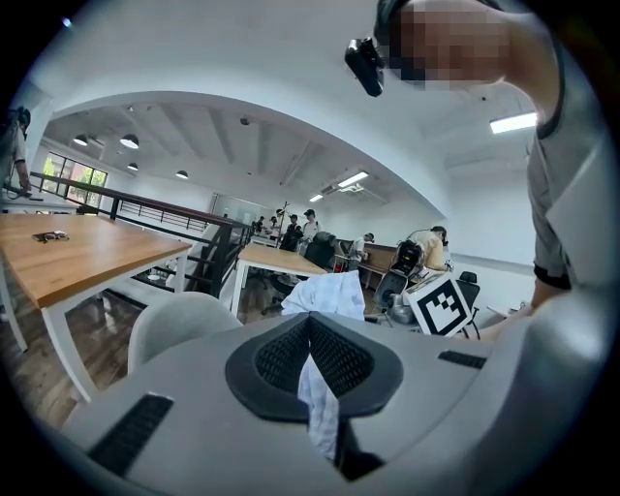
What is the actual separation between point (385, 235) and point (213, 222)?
11.502 feet

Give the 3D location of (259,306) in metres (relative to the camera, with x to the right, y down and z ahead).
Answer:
(-0.593, 0.752, 1.633)

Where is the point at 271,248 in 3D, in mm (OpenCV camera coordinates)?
(-517, 57, 2023)

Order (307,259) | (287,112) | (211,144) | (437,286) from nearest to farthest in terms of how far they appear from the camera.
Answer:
(437,286) < (287,112) < (307,259) < (211,144)

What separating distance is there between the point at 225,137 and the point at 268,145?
129.9 centimetres

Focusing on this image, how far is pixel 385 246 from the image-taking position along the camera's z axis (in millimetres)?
3243

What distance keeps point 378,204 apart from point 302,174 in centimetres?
258.4

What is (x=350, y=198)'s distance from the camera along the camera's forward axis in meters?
4.716

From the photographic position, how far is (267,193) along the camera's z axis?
16.395ft

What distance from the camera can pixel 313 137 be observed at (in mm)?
1312

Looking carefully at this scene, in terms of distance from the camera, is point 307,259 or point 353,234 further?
point 353,234

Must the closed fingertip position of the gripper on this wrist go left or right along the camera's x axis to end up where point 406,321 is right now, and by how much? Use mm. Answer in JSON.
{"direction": "right", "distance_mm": 103}

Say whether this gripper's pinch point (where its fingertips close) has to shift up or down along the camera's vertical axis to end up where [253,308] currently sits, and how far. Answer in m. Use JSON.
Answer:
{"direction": "down", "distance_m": 0.698}

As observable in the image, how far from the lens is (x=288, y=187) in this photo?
520.6cm

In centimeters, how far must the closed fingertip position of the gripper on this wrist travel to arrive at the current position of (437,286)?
13.2

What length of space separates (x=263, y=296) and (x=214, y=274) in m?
0.946

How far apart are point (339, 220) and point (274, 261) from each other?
166.12 inches

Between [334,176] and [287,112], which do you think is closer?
[287,112]

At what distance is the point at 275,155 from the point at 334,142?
124.49 inches

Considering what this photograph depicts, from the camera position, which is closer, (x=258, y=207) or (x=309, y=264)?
(x=309, y=264)

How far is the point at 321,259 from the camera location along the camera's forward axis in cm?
171.9

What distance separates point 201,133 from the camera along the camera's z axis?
9.874ft

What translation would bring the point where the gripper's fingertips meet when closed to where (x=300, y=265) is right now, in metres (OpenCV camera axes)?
(-0.077, 0.144, 1.219)

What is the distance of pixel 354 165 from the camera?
10.796 ft

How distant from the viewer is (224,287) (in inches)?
67.41

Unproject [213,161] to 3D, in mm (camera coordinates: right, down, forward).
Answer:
(-3321, -2926, 4181)

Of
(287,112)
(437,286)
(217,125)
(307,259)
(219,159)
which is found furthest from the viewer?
(219,159)
